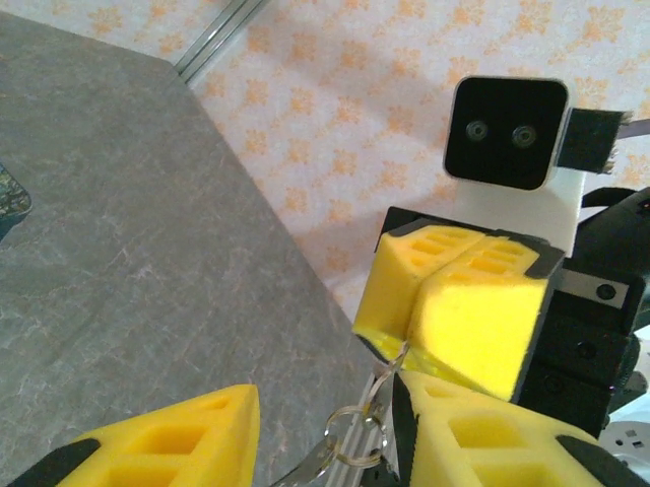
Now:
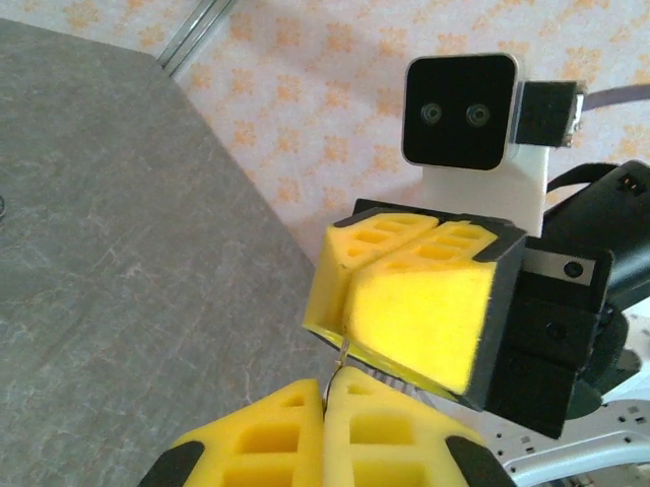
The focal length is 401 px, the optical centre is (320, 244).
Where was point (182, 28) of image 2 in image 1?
[200, 38]
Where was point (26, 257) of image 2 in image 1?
[44, 253]
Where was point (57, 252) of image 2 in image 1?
[72, 249]
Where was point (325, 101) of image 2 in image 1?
[337, 116]
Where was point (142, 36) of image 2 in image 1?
[162, 43]
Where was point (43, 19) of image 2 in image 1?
[69, 23]
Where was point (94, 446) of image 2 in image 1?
hidden
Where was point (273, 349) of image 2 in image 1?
[276, 357]
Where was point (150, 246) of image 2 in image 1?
[161, 248]
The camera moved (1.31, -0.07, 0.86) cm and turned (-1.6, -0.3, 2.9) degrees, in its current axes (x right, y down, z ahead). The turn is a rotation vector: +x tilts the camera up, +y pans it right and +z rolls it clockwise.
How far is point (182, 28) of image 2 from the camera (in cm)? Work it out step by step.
Same point in image 1: (200, 38)
Lens distortion: small
Without the rotation = (200, 38) rotated by (1.6, 0.3, -2.9) degrees = (190, 30)
Shift in x = 190 − 182 = 8 px, too small to triangulate
Depth ≈ 74.0 cm
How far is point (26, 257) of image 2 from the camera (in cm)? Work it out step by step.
Same point in image 1: (44, 253)
Lens distortion: small
Without the rotation = (44, 253) rotated by (1.6, 0.3, -2.9) degrees = (48, 256)
Shift in x = 48 − 26 = 22 px
Pixels from centre = 48 − 320 = -272 px
Depth = (focal length × move right − pixels from centre × move ahead) / shift = (401 × 1.31 − (-272) × 0.86) / 22 = (525.31 − (-233.92)) / 22 = 759.23 / 22 = 34.5 cm
